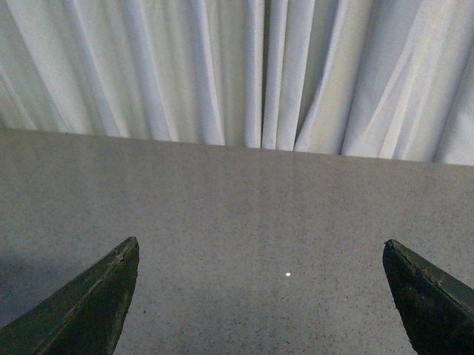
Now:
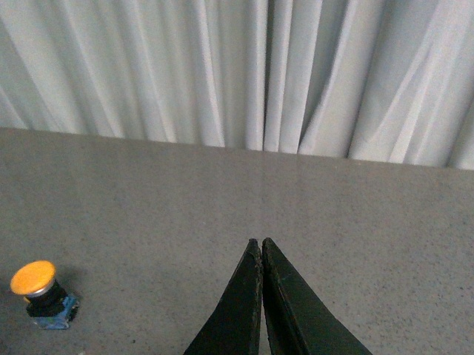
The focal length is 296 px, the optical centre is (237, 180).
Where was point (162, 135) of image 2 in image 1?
[166, 135]
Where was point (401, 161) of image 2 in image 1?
[390, 157]
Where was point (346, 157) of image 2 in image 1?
[339, 154]
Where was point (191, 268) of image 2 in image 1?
[195, 250]
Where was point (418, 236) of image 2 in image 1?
[404, 222]
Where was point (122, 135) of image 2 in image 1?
[128, 136]
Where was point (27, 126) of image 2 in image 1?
[37, 128]
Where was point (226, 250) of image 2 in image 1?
[227, 235]
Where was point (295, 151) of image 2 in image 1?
[291, 149]
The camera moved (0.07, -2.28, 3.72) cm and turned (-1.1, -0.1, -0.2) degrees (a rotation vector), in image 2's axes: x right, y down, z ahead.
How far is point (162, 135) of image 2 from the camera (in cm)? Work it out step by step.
Same point in image 1: (166, 135)
Lens distortion: small
With the camera's turn undone = (166, 135) rotated by (1.1, 0.1, 0.2) degrees = (166, 129)
Parallax in y = 129 - 135 = -6 px, too small to triangulate
Depth by eye ~ 68.8 cm
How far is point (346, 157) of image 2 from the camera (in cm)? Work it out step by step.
Same point in image 1: (339, 154)
Lens distortion: small
With the camera's turn undone = (339, 154) rotated by (1.1, 0.1, 0.2) degrees = (340, 149)
Parallax in y = 149 - 157 = -8 px, too small to triangulate
Depth by eye ~ 62.8 cm
